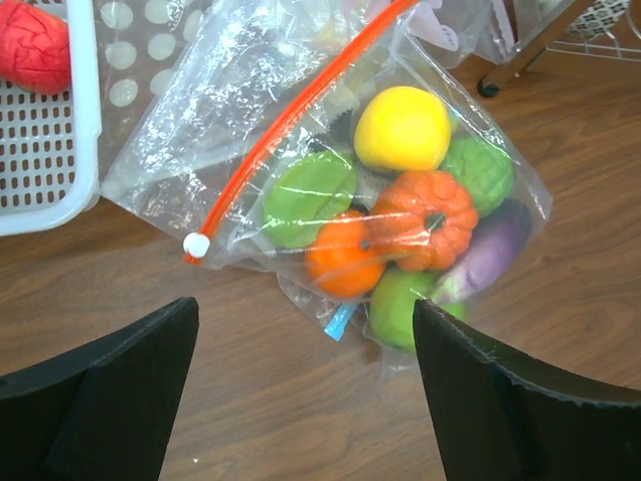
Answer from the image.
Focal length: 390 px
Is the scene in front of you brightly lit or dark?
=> The scene is brightly lit, with shiny reflections on the clear plastic.
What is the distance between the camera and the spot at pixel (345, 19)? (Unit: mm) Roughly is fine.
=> 294 millimeters from the camera.
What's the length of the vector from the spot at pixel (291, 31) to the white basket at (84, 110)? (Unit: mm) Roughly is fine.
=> Just about 161 millimeters.
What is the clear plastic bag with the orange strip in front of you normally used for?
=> It is normally used to store things and keep them sealed inside.
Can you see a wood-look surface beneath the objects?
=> Yes, a brown one.
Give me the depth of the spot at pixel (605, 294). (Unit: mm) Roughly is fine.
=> Approximately 406 millimeters.
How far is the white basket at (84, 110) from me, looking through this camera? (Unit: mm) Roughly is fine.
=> Looks like 268 millimeters.
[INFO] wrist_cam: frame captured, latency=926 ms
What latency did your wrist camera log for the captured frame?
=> 926 ms
